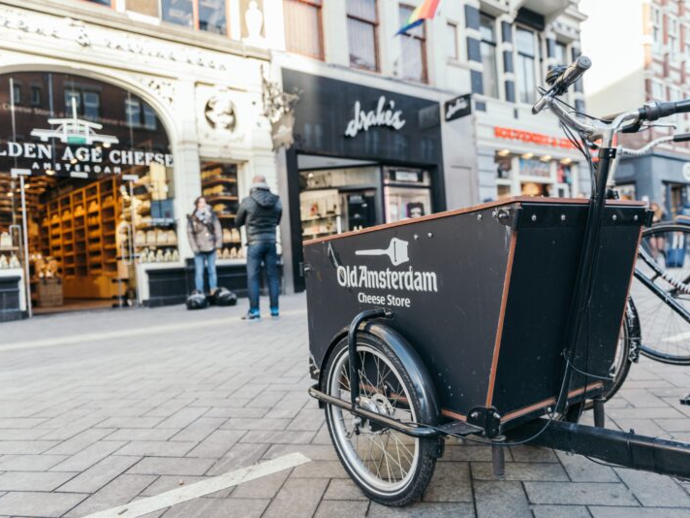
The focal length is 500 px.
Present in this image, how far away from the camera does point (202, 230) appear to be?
956 centimetres

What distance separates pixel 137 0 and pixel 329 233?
24.0ft

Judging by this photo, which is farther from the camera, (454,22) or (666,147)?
(666,147)

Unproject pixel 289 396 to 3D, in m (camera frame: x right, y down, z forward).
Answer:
(-0.38, 0.95, 3.44)

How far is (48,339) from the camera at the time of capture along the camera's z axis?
6746 mm

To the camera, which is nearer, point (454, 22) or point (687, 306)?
point (687, 306)

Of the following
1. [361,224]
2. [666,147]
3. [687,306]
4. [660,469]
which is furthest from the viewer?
[666,147]

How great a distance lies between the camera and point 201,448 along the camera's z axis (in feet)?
8.66

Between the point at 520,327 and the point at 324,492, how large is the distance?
3.59 feet

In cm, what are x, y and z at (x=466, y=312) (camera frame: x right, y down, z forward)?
(41, 18, 166)

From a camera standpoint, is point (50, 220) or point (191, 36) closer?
point (191, 36)

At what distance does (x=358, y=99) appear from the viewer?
519 inches

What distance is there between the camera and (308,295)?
2.59 meters

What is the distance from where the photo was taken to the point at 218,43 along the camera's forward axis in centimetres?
1116

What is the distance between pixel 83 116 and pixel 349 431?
9761mm

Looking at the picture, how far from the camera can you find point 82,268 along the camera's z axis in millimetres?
14568

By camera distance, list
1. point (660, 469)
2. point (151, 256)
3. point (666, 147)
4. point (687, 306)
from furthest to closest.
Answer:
point (666, 147), point (151, 256), point (687, 306), point (660, 469)

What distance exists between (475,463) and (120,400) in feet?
8.61

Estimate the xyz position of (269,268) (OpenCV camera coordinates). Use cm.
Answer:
(-107, 13, 713)

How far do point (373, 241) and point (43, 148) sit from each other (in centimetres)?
955

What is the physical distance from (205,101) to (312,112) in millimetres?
2583

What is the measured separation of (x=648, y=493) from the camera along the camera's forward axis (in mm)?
1883

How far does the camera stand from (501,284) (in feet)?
5.04
